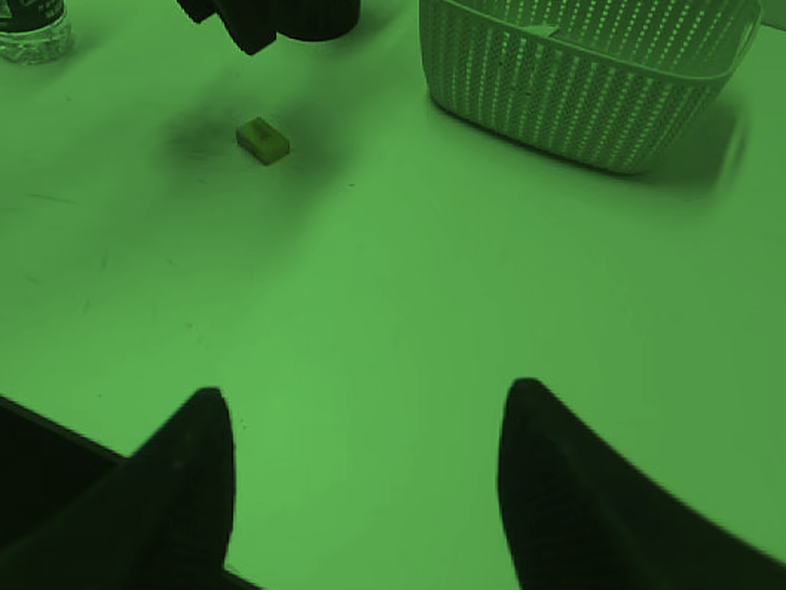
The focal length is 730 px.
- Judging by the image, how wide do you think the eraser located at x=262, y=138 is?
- about 2.5 centimetres
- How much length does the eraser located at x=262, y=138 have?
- about 3.6 centimetres
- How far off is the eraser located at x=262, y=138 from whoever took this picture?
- about 48.2 centimetres
